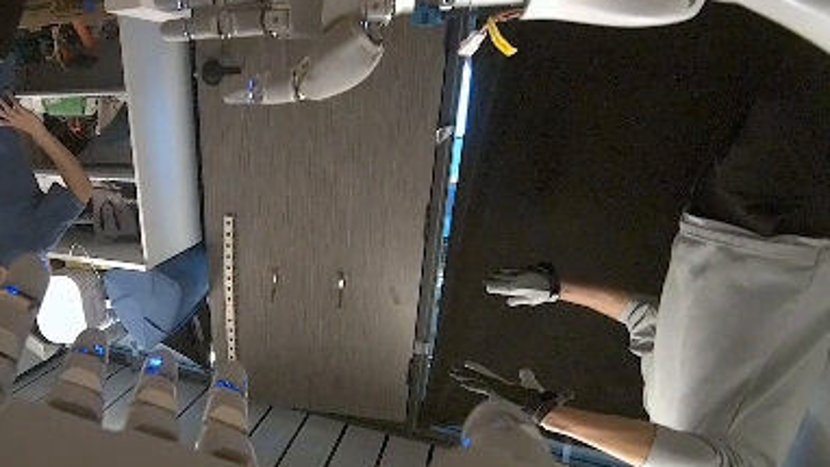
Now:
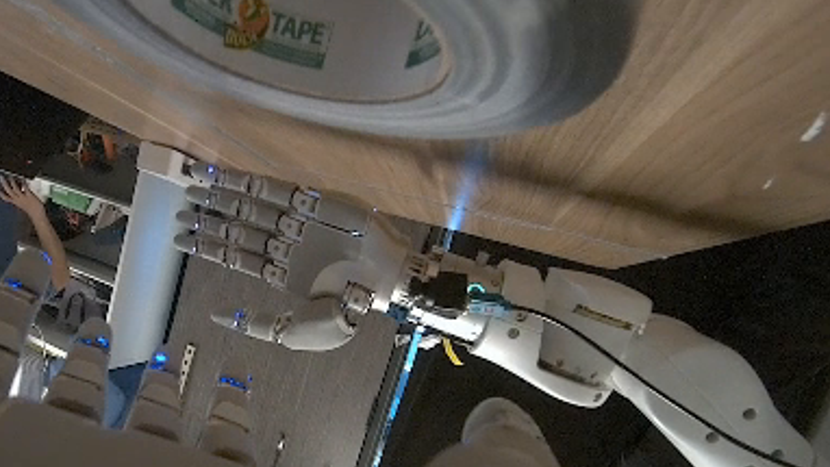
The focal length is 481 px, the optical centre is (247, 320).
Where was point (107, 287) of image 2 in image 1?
[131, 185]
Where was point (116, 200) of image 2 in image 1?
[109, 90]
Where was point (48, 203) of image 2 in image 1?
[46, 118]
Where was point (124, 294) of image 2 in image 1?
[148, 185]
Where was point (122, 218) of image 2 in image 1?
[122, 107]
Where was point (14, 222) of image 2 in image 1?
[19, 146]
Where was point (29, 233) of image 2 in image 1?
[39, 154]
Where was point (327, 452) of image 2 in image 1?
[389, 277]
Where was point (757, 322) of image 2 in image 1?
out of view
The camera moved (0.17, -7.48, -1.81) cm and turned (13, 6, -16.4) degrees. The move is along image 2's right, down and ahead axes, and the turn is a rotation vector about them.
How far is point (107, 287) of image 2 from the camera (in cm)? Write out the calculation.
In image 1: (131, 185)
Lens distortion: small, but non-square pixels can throw off triangulation
Estimated depth ≈ 181.1 cm
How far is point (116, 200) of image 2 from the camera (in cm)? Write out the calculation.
In image 1: (109, 90)
Lens distortion: small, but non-square pixels can throw off triangulation
Estimated depth ≈ 173.8 cm
